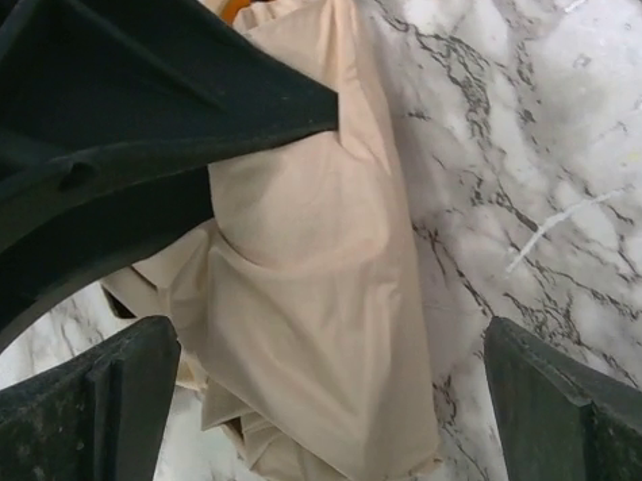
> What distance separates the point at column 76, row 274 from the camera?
Around 17.3cm.
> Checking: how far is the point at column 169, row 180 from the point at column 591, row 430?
Around 14.9cm.
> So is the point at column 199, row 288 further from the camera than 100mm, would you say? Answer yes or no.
Yes.
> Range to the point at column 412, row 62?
The depth is 19.8cm.
